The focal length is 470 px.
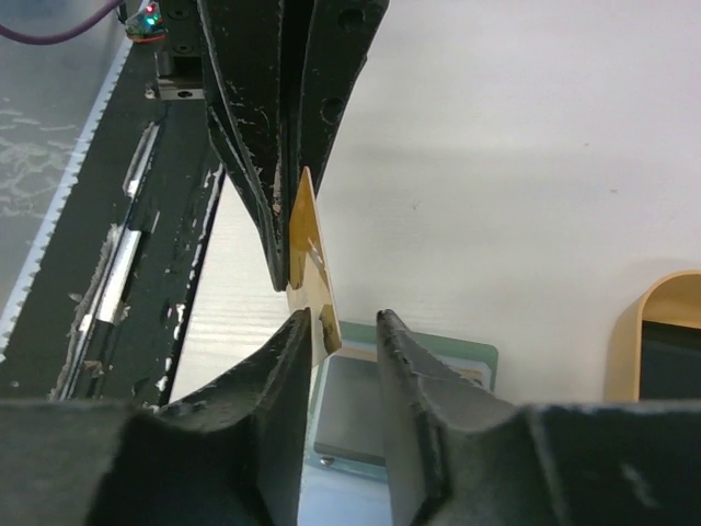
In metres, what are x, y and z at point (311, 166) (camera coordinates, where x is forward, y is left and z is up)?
(0.169, 0.014, 0.035)

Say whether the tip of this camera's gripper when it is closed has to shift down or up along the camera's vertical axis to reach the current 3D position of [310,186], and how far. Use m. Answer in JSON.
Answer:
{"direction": "up", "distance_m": 0.041}

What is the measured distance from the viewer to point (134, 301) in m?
0.316

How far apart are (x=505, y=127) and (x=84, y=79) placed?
14.23 inches

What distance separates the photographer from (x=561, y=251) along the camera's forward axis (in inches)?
12.25

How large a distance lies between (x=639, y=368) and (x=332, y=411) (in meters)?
0.158

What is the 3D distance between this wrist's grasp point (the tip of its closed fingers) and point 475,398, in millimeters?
73

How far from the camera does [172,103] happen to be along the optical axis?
0.393 meters

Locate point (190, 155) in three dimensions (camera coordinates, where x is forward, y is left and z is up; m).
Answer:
(0.370, 0.126, 0.084)

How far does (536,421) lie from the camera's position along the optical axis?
0.033 metres

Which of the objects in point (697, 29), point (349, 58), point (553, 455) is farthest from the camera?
point (697, 29)

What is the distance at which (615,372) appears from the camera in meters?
0.259

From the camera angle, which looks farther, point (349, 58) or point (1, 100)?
point (1, 100)

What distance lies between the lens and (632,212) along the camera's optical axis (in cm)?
32.0

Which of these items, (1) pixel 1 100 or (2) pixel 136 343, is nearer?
(2) pixel 136 343

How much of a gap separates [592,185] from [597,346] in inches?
4.64

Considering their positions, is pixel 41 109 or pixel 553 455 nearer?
pixel 553 455

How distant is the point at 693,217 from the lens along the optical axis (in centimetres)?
31.5

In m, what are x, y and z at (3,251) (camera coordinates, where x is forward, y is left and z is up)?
(0.339, 0.251, 0.008)

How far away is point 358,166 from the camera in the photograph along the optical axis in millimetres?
354

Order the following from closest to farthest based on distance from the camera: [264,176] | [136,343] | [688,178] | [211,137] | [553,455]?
[553,455], [264,176], [211,137], [136,343], [688,178]

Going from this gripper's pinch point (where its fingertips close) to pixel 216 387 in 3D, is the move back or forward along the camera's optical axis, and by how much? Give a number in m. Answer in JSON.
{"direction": "back", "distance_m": 0.063}

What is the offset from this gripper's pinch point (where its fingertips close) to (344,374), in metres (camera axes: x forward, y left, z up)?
(0.119, 0.001, -0.046)

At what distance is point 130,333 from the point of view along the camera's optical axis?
1.005ft

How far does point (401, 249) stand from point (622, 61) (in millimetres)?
249

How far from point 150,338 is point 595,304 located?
0.283m

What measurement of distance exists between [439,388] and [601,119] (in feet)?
1.140
